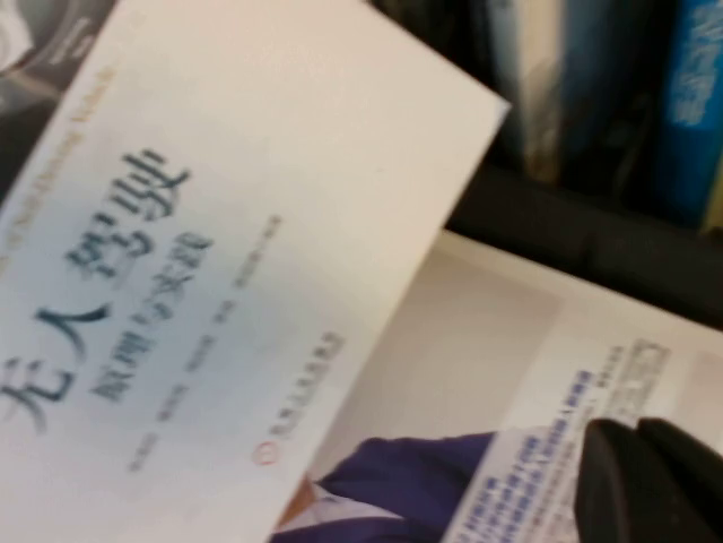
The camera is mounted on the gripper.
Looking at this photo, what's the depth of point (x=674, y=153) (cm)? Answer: Around 24.9 centimetres.
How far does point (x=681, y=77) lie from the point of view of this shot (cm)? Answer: Around 22.0 centimetres.
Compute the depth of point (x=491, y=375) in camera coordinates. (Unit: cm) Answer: Around 26.5 centimetres.
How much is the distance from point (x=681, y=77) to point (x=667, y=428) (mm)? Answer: Around 150 millimetres.
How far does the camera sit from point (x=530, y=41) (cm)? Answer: Around 24.6 centimetres.
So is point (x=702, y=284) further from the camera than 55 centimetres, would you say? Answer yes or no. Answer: No.
